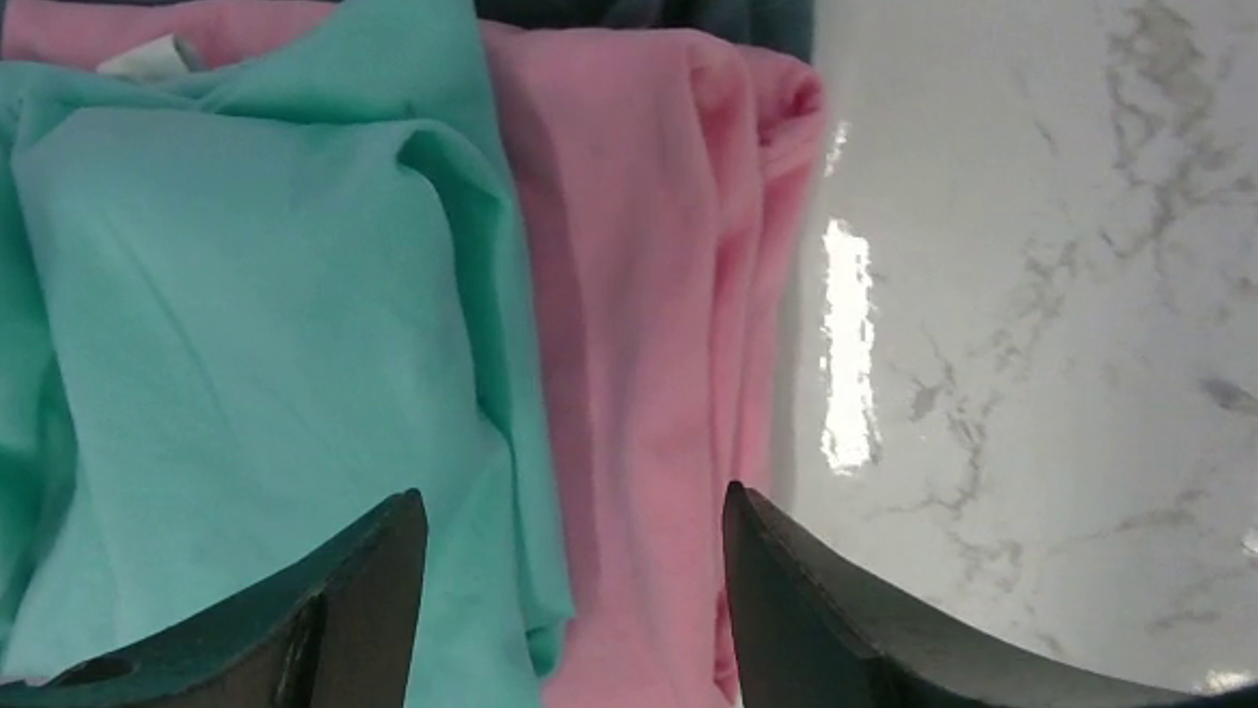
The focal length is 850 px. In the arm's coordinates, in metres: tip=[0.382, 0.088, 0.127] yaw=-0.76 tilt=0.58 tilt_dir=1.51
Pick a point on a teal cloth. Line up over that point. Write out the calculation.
Teal cloth: at (201, 314)
Spot straight below the gripper: (664, 393)
Gap right in the picture ≈ -0.093 m
Gap up in the picture ≈ 0.021 m
Picture right, in the arm's axes = (cos(yaw), sin(yaw)) = (cos(-0.76), sin(-0.76)) = (0.725, -0.689)
Picture up, in the arm's axes = (-sin(yaw), cos(yaw)) = (0.689, 0.725)
Move = gap right × picture right + gap up × picture up = -0.093 × (0.725, -0.689) + 0.021 × (0.689, 0.725) = (-0.053, 0.079) m
New position = tip + move = (0.382, 0.088) + (-0.053, 0.079) = (0.329, 0.167) m
Length of the move = √((-0.053)² + 0.079²) = 0.095 m
Lined up already (within 0.02 m)? 0.095 ≥ 0.02, so no
